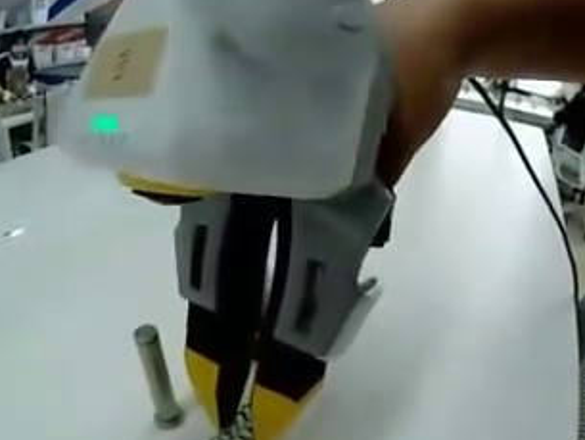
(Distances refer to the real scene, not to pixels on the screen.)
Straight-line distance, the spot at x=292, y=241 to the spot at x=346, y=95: 6.1 cm.
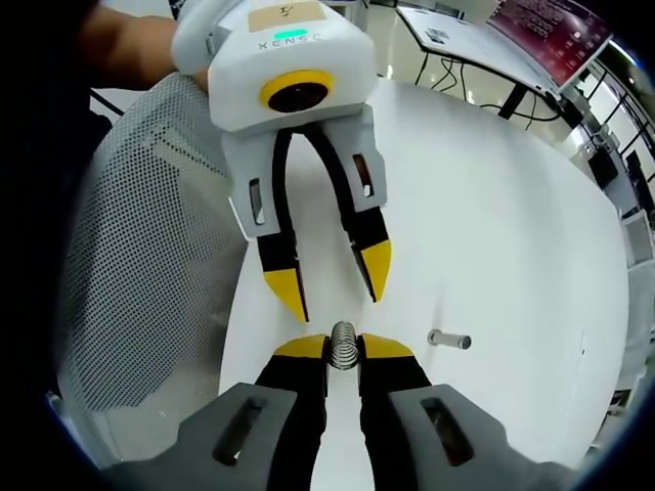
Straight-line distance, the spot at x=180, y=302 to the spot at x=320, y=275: 16.3 cm.
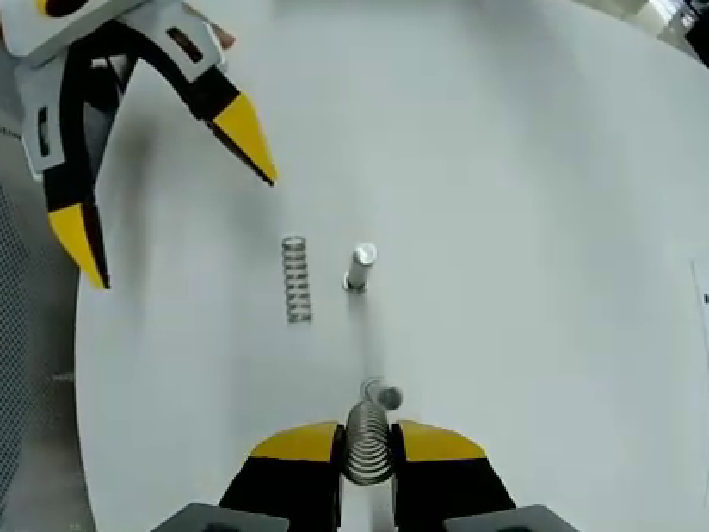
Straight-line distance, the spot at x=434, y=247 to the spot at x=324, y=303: 8.2 cm.
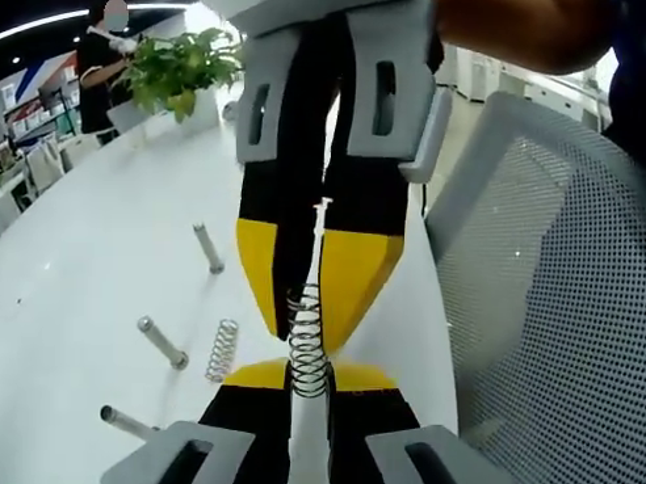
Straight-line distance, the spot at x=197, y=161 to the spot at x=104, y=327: 39.2 cm.
